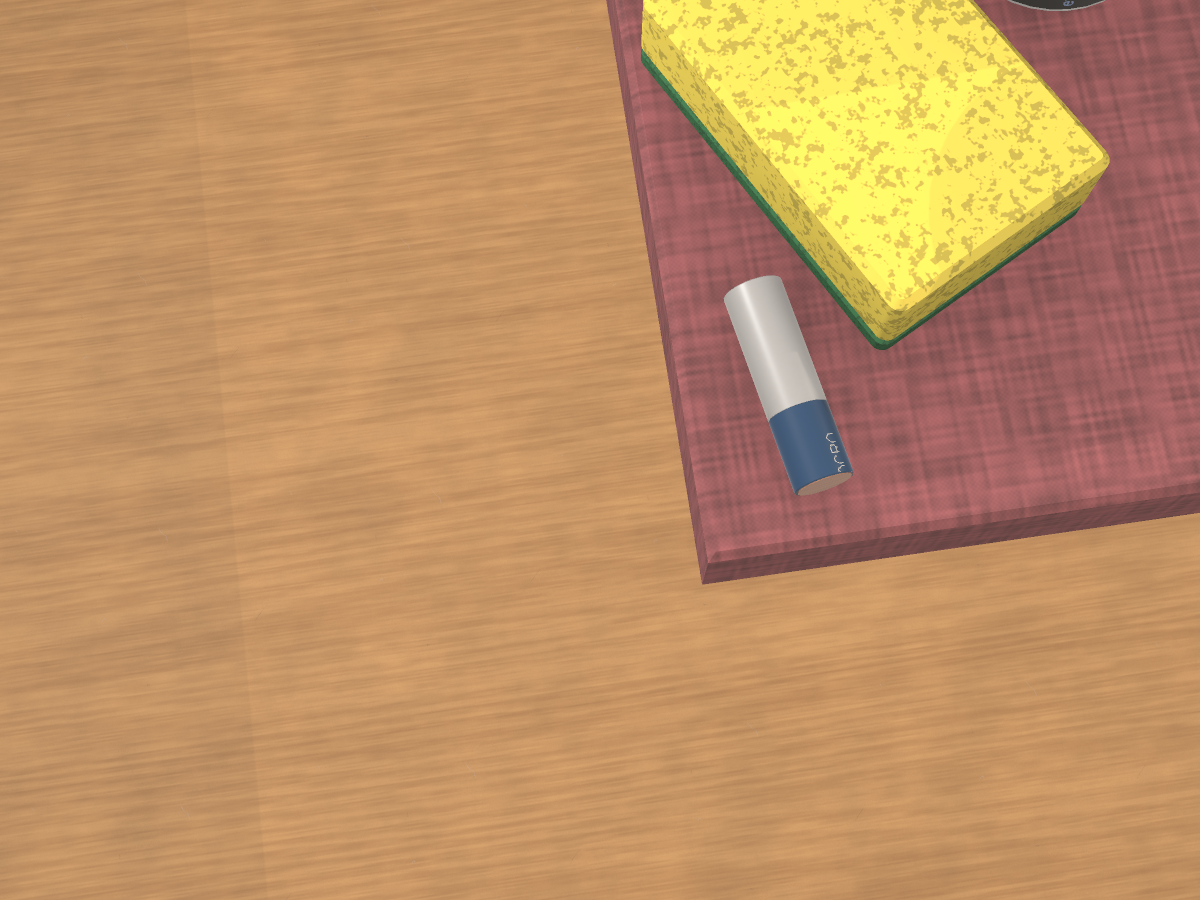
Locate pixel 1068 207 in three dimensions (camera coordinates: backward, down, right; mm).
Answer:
(-404, -56, 109)

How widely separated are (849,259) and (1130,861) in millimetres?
935

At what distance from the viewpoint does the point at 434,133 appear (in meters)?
1.35

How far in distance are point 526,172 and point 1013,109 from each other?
97.2cm

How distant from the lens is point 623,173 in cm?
134.5

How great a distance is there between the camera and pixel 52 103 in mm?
1362

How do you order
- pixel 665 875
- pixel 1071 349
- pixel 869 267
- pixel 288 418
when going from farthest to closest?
pixel 288 418 → pixel 665 875 → pixel 1071 349 → pixel 869 267

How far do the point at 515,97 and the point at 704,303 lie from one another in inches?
38.69

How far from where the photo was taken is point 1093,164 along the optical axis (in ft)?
1.28

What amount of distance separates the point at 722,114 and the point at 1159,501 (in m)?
0.14

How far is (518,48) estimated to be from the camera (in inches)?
54.09

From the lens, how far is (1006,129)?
1.291ft

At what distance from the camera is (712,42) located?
1.310 feet

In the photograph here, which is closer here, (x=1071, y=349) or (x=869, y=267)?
(x=869, y=267)

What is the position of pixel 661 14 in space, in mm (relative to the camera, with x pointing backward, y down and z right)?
(-402, -101, 14)

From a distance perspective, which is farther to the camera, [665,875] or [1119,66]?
[665,875]

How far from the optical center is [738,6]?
0.40 m
